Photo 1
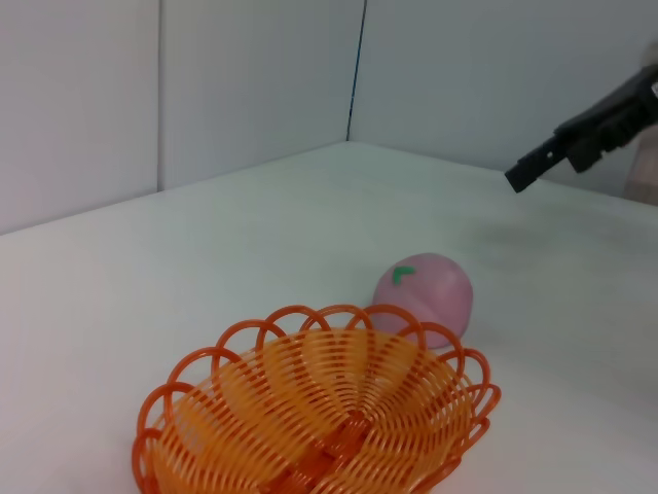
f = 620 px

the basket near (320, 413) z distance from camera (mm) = 278
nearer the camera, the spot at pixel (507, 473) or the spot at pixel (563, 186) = spot at pixel (507, 473)
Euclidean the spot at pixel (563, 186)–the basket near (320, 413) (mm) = 585
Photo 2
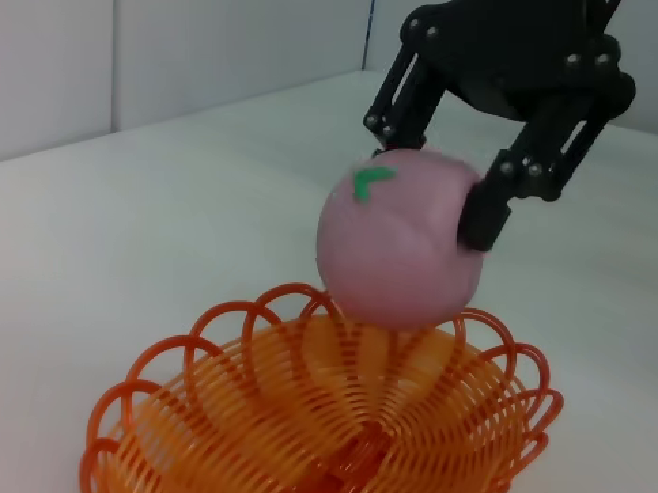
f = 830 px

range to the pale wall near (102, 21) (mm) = 523
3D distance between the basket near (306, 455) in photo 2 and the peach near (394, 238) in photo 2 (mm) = 80
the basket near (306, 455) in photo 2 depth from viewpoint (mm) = 269
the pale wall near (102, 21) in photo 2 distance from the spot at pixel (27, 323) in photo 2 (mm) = 253
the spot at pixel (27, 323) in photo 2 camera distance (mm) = 340
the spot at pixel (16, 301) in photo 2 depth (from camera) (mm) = 355
